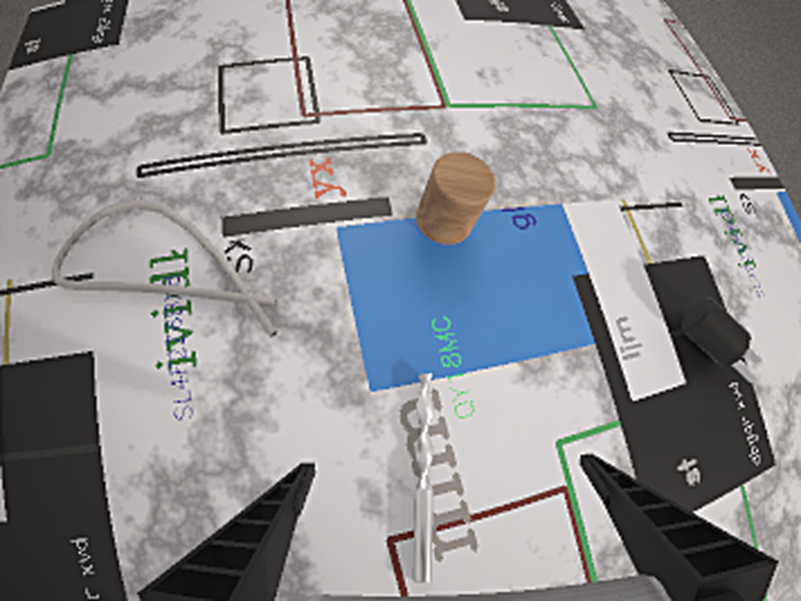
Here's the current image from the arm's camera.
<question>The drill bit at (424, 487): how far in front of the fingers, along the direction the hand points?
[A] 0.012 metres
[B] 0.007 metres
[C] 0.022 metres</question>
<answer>C</answer>
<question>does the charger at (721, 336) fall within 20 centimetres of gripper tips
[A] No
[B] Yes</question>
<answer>B</answer>
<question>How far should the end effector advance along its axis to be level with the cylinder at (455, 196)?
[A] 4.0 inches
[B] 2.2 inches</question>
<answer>B</answer>
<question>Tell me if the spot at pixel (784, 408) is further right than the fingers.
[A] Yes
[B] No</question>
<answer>A</answer>
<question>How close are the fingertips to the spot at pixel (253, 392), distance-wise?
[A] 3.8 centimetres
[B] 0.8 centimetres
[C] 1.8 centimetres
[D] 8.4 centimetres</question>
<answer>D</answer>
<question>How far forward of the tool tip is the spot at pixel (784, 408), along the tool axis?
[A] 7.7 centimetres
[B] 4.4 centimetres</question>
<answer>A</answer>
